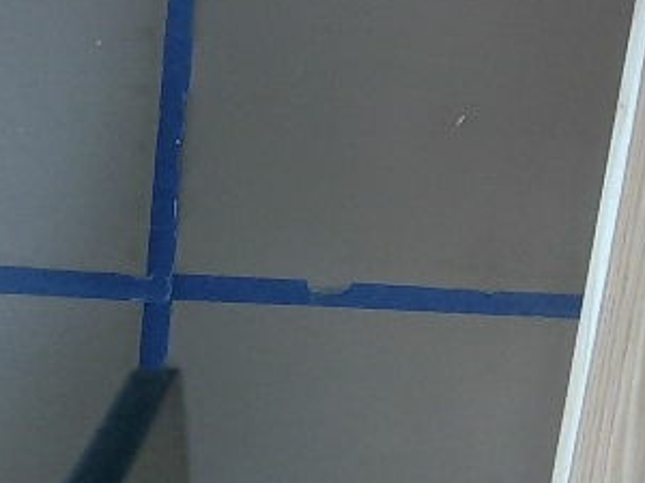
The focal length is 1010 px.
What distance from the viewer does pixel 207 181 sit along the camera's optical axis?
36.7 cm

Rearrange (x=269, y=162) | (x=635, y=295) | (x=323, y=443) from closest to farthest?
(x=635, y=295), (x=269, y=162), (x=323, y=443)

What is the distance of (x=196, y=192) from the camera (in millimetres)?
368

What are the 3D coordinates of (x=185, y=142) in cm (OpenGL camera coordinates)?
(-4.9, 3.6, -36.4)

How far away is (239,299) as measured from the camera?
1.239ft

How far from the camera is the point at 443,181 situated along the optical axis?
376mm

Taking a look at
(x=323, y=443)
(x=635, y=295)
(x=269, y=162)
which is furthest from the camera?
(x=323, y=443)

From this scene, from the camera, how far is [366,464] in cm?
39.7

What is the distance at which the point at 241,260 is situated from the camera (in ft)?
1.231

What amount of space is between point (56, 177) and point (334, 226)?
100 mm

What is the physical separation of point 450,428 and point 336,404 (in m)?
0.046

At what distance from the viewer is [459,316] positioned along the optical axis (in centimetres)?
38.8

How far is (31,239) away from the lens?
36.6cm

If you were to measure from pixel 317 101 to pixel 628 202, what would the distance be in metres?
0.119

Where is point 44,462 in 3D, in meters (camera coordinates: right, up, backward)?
(-0.100, -0.080, -0.383)

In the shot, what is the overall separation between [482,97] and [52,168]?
0.157m

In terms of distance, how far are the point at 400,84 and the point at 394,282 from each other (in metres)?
0.075

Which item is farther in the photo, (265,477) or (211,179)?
(265,477)

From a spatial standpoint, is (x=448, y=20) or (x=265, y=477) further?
(x=265, y=477)

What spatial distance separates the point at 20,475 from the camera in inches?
15.10

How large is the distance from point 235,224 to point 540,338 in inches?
5.01

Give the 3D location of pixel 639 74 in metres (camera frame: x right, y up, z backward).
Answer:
(0.116, 0.061, -0.357)

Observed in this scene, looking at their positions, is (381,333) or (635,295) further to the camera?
(381,333)
